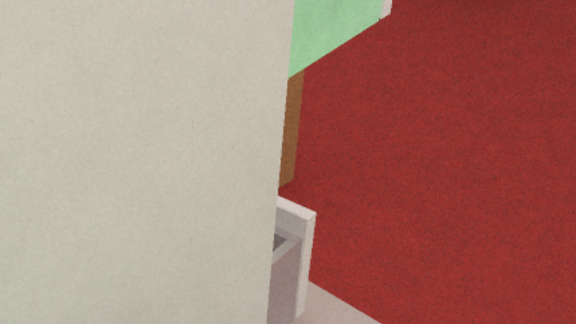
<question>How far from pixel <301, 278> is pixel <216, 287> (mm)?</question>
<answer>approximately 159 mm</answer>
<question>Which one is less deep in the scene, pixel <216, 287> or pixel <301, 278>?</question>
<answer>pixel <216, 287></answer>
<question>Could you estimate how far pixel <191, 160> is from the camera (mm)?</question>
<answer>approximately 400 mm</answer>
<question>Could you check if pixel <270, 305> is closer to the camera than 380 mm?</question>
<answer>nope</answer>
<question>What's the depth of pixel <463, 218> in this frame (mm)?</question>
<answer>approximately 2229 mm</answer>
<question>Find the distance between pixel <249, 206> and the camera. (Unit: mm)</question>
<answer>approximately 469 mm</answer>
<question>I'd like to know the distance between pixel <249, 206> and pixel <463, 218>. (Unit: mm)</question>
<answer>approximately 1828 mm</answer>
